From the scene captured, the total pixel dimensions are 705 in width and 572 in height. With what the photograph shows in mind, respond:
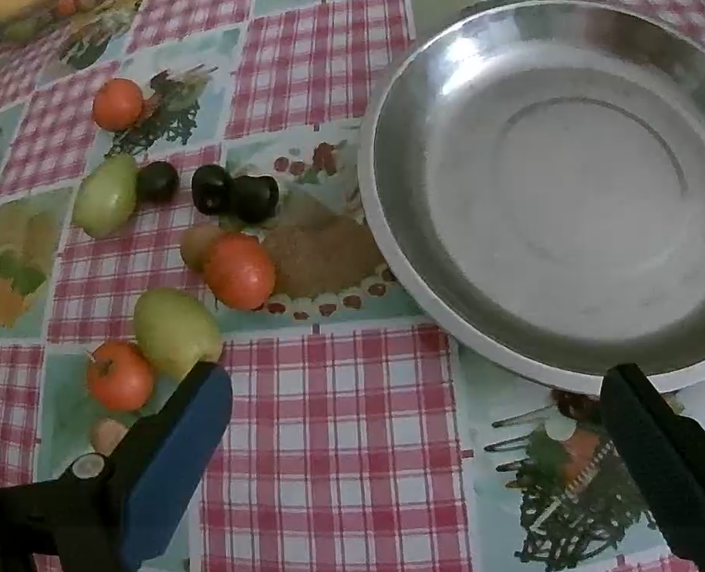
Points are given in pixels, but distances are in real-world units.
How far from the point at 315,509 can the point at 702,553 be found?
0.544ft

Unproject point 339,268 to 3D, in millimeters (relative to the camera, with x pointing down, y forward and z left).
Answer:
(-8, 234, 7)

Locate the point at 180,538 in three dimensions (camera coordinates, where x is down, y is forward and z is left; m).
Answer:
(0.123, 0.197, 0.086)

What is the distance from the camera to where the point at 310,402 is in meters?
0.213

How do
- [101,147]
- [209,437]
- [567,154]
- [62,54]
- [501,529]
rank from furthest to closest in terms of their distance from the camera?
[62,54] > [101,147] > [567,154] > [501,529] > [209,437]

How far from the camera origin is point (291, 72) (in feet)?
0.951

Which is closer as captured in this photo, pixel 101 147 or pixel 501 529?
pixel 501 529

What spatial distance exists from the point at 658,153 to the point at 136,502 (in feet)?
0.908

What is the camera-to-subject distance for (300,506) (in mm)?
194

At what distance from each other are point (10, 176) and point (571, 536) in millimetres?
468

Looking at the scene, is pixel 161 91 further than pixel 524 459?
Yes

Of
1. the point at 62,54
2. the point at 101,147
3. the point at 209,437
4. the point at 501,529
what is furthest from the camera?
the point at 62,54

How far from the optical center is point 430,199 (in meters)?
0.231

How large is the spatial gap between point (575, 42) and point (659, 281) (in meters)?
0.158

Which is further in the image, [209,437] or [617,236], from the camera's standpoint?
[617,236]

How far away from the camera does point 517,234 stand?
8.61 inches

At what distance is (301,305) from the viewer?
9.12 inches

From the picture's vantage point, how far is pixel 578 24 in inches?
9.15

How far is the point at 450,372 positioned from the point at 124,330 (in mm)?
179

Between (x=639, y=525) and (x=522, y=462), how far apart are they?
61 millimetres

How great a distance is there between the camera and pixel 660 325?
0.186m

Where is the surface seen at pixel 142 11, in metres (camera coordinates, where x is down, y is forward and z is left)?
(-0.252, 0.366, 0.211)

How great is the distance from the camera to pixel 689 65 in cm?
20.7
